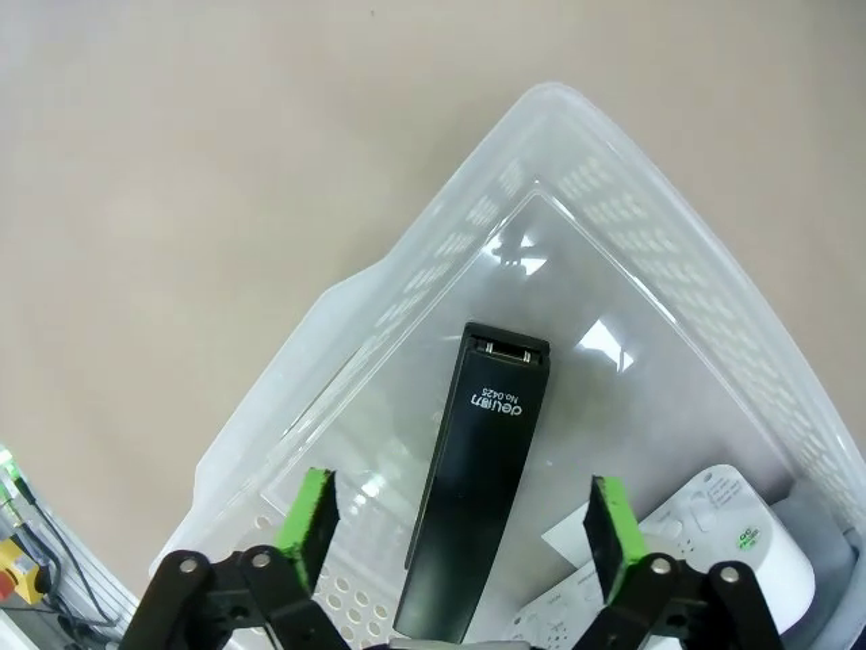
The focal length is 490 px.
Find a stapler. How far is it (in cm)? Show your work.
Position in the image: (481, 462)
Edges: (428, 476), (513, 498)
Apparent size = √((513 - 428)² + (498 - 476)²) = 88 px
Physical size ≈ 3.3 cm
Distance = focal length · physical size / apparent size = 490 · 3.3 / 88 = 18.4 cm
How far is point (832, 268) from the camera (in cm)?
16.1
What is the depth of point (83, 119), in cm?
19.3
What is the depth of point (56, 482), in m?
0.26
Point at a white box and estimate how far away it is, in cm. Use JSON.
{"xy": [704, 535], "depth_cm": 15.2}
